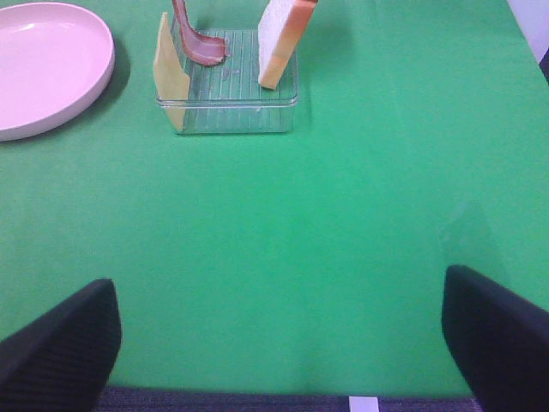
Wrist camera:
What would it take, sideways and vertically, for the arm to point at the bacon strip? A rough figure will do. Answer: 3 inches to the left, 2 inches up
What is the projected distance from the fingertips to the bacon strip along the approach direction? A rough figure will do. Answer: about 17 inches
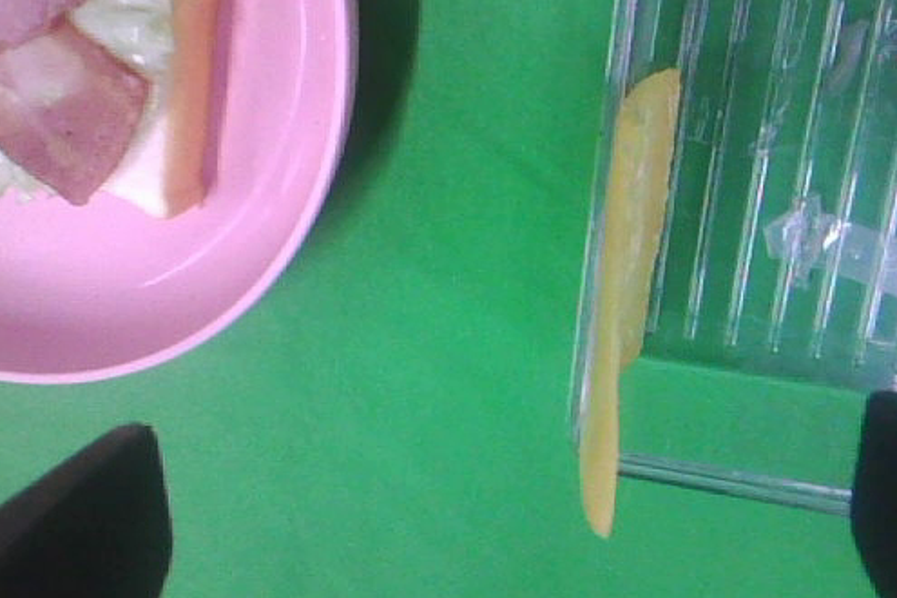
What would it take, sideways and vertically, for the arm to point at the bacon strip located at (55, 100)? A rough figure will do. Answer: 4 inches to the left, 1 inch up
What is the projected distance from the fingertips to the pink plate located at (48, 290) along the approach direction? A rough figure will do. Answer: about 6 inches
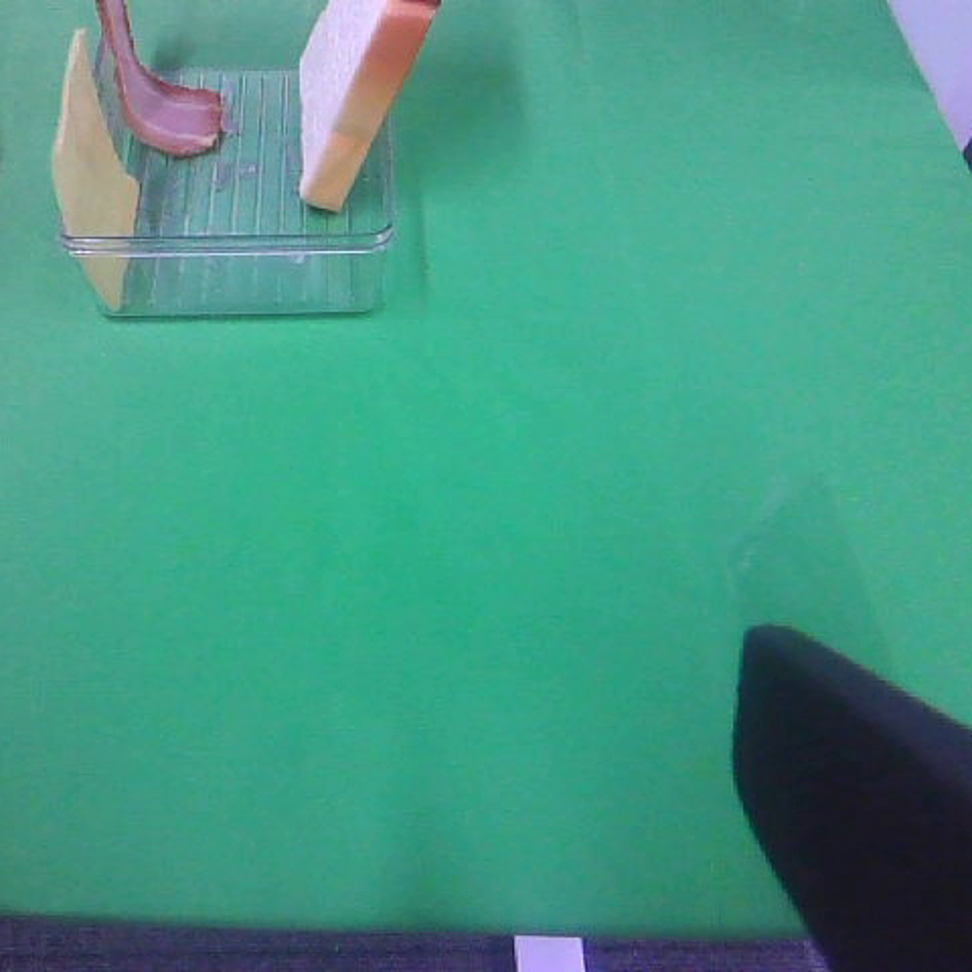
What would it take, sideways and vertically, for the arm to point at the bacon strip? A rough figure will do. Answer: 3 inches to the left, 2 inches up
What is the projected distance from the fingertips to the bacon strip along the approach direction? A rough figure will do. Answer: about 17 inches
